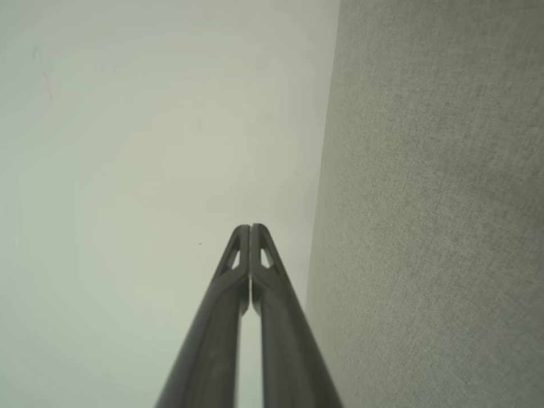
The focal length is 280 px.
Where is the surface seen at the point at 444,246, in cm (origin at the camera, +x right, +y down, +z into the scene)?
(11.7, 2.9, 18.9)

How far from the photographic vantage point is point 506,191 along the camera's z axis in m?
0.144

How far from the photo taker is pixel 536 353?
124 mm

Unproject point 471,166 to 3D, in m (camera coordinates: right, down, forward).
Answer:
(0.116, -0.022, 0.164)

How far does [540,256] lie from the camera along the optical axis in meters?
0.126

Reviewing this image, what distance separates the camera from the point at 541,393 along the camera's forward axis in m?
0.120

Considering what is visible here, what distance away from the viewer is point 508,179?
5.63 inches

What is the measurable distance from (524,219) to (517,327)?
55mm

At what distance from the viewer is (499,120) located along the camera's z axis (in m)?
0.148

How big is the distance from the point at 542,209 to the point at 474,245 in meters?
0.046

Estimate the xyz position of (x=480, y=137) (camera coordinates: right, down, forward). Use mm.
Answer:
(117, -37, 160)

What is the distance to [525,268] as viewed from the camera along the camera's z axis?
5.21 inches

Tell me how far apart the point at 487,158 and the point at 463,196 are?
0.086 ft

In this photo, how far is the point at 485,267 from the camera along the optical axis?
0.153 m

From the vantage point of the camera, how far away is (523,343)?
0.428ft
